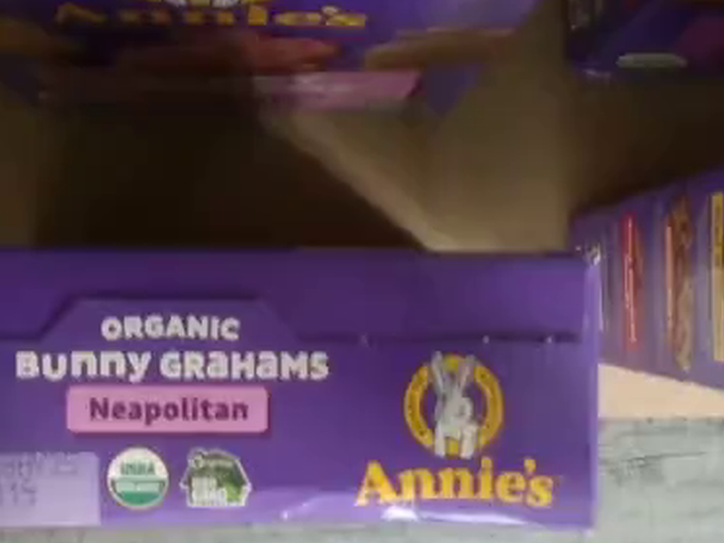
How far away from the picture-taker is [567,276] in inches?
7.50

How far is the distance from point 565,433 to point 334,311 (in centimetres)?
4.1

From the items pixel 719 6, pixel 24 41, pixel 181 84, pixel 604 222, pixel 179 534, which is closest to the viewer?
pixel 24 41

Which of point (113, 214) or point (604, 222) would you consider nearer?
point (604, 222)

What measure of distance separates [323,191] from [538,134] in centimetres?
7.4

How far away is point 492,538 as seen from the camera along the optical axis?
17.97 inches

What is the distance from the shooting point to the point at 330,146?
15.45 inches

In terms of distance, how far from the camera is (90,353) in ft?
0.60

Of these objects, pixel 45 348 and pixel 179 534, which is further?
pixel 179 534

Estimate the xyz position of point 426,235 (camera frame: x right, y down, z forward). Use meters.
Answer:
(0.021, -0.012, 0.391)

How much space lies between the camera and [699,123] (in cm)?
39.5

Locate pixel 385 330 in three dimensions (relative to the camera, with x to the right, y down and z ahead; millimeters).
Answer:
(4, 9, 187)

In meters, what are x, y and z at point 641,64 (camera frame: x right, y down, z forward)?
(0.087, -0.065, 0.372)

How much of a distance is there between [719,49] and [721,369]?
0.449 feet

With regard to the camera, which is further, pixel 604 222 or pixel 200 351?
pixel 604 222

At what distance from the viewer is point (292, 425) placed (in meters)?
0.18

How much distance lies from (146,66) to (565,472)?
165mm

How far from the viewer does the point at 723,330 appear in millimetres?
245

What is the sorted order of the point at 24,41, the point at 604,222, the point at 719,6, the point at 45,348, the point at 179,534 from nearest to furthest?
the point at 45,348 < the point at 24,41 < the point at 719,6 < the point at 604,222 < the point at 179,534

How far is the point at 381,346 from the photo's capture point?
18.7 centimetres

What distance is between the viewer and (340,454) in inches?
7.31

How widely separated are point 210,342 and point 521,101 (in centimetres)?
23.3

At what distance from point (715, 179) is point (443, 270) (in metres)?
0.09
